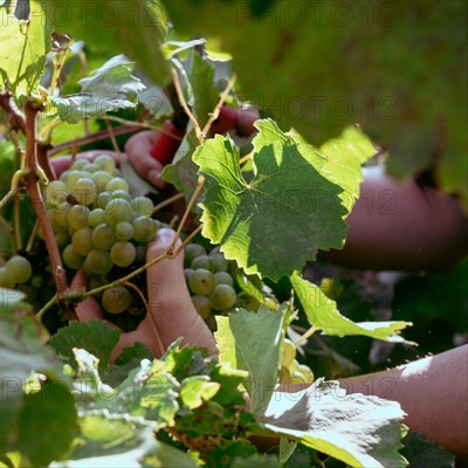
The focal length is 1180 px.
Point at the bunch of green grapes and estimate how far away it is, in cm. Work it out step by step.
Pixel: (100, 225)
Edges: (78, 159), (126, 309)
Size in pixels = √((126 - 78)² + (309 - 159)²) = 157 px
Actual size ≈ 15.2 cm
Distance from the camera = focal length × actual size / size in pixels = 1180 × 15.2 / 157 = 114.2 cm
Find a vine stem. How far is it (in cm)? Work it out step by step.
Pixel: (40, 205)
Edges: (28, 97), (68, 317)
Size in pixels = √((68 - 28)² + (317 - 97)²) = 224 px
Actual size ≈ 20.6 cm
Distance from the camera = focal length × actual size / size in pixels = 1180 × 20.6 / 224 = 108.5 cm
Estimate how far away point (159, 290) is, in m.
1.095
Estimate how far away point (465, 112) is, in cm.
63.0
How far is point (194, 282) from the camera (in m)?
1.123
